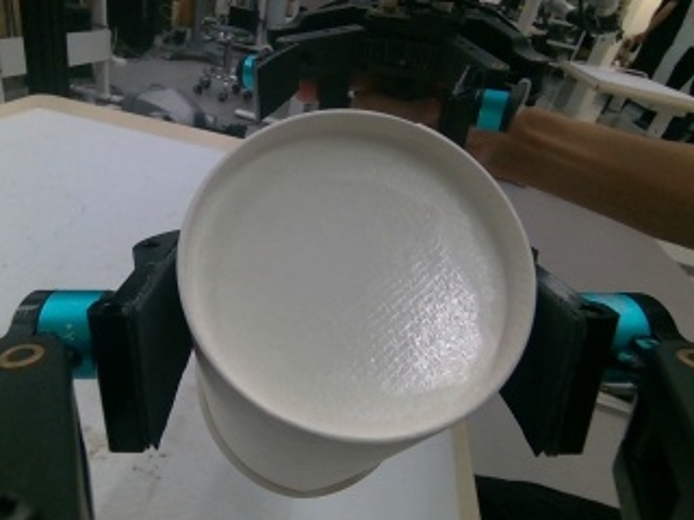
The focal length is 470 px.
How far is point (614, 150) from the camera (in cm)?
30.5
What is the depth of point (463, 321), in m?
0.08
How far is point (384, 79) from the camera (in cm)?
25.1
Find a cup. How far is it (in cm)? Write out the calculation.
Pixel: (358, 278)
Endpoints: (254, 136), (428, 433)
Span in the image = sqrt((428 - 254)^2 + (433 - 136)^2) = 344 px
Physical span: about 6.3 cm
Distance from the camera = focal length * physical span / span in the image = 470 * 6.3 / 344 = 8.6 cm
